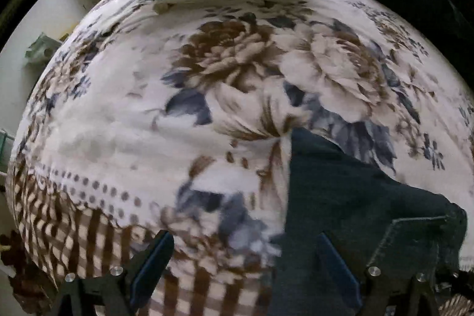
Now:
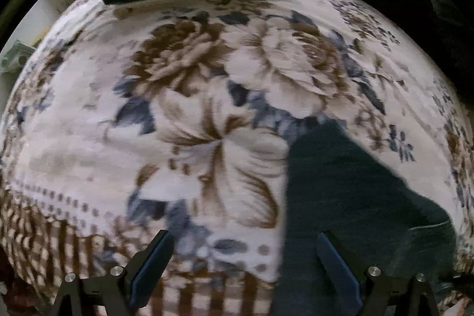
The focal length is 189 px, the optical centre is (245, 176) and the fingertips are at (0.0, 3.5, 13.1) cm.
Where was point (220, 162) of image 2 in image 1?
[278, 159]
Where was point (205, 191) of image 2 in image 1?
[263, 186]
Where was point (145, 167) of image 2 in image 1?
[199, 159]
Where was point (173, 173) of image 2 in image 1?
[231, 166]
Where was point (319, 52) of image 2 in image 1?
[362, 60]
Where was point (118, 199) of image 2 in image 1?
[166, 189]
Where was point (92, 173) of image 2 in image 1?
[135, 161]
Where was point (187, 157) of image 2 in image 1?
[246, 151]
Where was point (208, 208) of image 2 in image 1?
[265, 202]
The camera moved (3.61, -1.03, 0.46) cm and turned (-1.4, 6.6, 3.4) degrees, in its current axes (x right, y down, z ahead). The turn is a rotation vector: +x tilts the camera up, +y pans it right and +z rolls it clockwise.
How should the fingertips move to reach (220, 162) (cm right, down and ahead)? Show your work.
In image 1: (278, 159)
Lens distortion: small
Without the rotation = (278, 159) rotated by (1.4, -6.6, -3.4) degrees = (255, 153)
Disparity in x = 255 − 220 = 35 px
Pixels from centre = 255 − 245 = 10 px
Depth = (focal length × move right − pixels from centre × move ahead) / disparity = (189 × 3.61 − 10 × 0.46) / 35 = (682.29 − 4.6) / 35 = 677.69 / 35 = 19.4 cm
Right of the camera = (x − centre x) × depth / focal length = (220 − 245) × 19.4 / 189 = -2.6 cm
Down from the camera = (y − centre y) × depth / focal length = (162 − 176) × 19.4 / 189 = -1.4 cm
Offset = (right, down, depth) − fingertips = (-2.6, -1.4, 19.4) − (0.0, 3.5, 13.1) = (-2.6, -4.9, 6.3) cm
Is that point where the fingertips would close? no
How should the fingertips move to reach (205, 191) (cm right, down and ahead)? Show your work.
In image 1: (263, 186)
Lens distortion: small
Without the rotation = (263, 186) rotated by (1.4, -6.6, -3.4) degrees = (242, 181)
Disparity in x = 242 − 205 = 37 px
Pixels from centre = 242 − 245 = -3 px
Depth = (focal length × move right − pixels from centre × move ahead) / disparity = (189 × 3.61 − (-3) × 0.46) / 37 = (682.29 − (-1.38)) / 37 = 683.67 / 37 = 18.5 cm
Right of the camera = (x − centre x) × depth / focal length = (205 − 245) × 18.5 / 189 = -3.9 cm
Down from the camera = (y − centre y) × depth / focal length = (191 − 176) × 18.5 / 189 = 1.5 cm
Offset = (right, down, depth) − fingertips = (-3.9, 1.5, 18.5) − (0.0, 3.5, 13.1) = (-3.9, -2.0, 5.4) cm
Is that point where the fingertips would close? no
